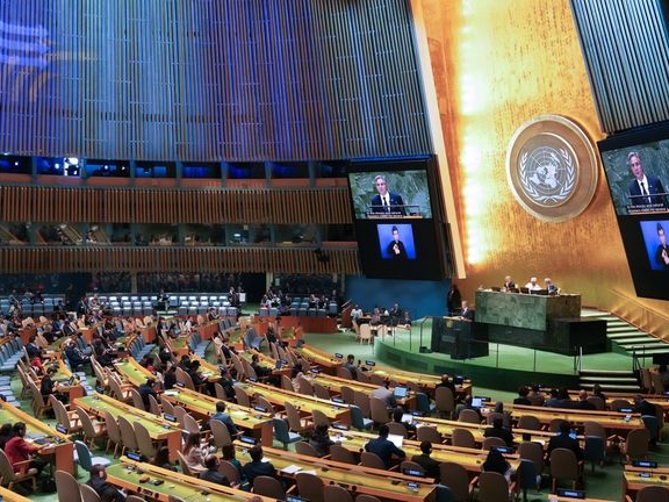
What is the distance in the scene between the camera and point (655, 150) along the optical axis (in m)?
15.0

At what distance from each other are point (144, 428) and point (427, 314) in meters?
18.3

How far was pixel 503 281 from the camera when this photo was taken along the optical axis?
22.7 metres

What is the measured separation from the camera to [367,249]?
23.8 m

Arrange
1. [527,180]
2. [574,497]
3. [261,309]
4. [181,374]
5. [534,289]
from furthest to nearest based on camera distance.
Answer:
[261,309] → [527,180] → [534,289] → [181,374] → [574,497]

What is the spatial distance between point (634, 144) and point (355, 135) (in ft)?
41.4

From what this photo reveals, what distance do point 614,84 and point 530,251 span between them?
6.34 m

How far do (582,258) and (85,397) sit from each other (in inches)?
529

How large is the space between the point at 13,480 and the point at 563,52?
1657cm

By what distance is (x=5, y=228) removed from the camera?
28.6 m

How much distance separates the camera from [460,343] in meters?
17.0

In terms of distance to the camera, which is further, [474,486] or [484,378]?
[484,378]

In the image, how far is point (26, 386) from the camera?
14.2 m

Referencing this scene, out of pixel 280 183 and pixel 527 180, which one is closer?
pixel 527 180

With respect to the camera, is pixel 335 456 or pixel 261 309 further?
pixel 261 309

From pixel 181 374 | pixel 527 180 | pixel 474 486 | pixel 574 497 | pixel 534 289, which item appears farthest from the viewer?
pixel 527 180

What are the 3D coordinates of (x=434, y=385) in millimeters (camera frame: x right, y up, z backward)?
(1902, -2537, -13645)

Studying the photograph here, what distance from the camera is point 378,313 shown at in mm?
24210

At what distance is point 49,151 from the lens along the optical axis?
27700mm

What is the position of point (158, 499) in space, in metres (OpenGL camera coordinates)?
(-1.65, -2.33, -6.83)

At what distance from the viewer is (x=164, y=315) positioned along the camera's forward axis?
28.4 m

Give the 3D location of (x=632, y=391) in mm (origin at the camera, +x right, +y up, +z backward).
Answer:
(5979, -2809, -14402)

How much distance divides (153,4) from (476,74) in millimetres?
13393
